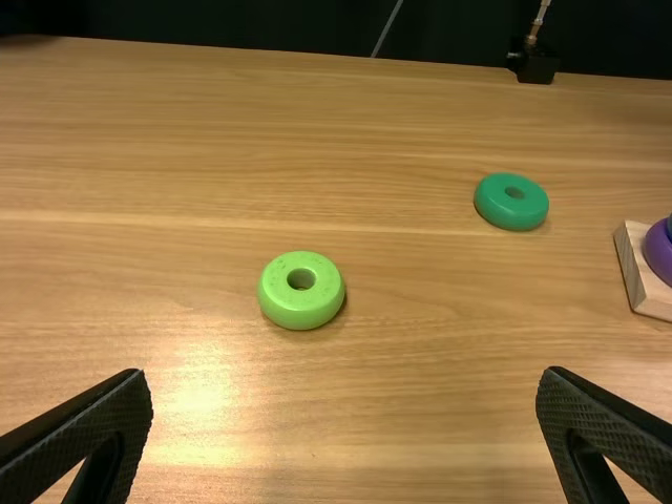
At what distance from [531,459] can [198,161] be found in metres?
0.32

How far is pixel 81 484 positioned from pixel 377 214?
27.6cm

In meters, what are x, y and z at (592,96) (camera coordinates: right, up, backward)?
(0.330, 0.201, -0.530)

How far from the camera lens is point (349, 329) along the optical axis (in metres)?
0.24

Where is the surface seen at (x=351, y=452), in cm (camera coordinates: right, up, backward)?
(0.6, -9.7, -19.5)

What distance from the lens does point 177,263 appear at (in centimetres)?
27.2

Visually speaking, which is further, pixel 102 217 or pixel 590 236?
pixel 590 236

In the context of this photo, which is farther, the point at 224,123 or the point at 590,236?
the point at 224,123

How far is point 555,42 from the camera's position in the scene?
1.991ft

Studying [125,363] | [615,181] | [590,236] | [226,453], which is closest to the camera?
[226,453]

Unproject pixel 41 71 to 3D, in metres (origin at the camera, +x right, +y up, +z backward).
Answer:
(-0.334, 0.200, -0.456)

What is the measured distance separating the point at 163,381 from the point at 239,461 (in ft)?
0.20

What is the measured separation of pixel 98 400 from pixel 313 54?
565 mm

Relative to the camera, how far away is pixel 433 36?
580mm

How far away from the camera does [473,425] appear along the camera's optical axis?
209 mm

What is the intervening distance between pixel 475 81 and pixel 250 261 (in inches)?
16.29

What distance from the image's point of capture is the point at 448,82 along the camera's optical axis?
52.1 centimetres

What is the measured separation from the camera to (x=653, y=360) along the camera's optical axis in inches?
9.67

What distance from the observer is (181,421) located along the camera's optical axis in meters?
0.20

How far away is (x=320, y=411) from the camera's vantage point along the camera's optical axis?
20.8cm

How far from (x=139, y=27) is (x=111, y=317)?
478 mm

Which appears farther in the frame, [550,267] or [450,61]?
[450,61]

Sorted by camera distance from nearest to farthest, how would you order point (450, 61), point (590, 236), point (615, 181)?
point (590, 236), point (615, 181), point (450, 61)
